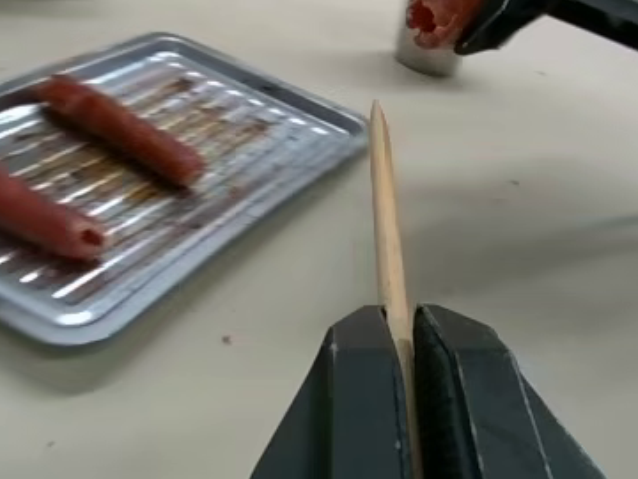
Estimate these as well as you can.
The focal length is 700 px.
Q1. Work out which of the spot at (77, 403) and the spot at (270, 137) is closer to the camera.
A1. the spot at (77, 403)

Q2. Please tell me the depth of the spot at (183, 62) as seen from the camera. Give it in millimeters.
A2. 395 millimeters

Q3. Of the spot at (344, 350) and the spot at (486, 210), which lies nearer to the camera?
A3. the spot at (344, 350)

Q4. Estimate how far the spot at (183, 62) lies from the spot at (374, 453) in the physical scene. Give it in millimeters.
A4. 360 millimeters

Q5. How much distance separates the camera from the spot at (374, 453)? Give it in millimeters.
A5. 63 millimeters

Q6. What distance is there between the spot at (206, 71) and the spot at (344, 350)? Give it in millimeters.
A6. 335 millimeters

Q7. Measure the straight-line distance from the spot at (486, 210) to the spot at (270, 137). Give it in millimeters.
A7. 110 millimeters

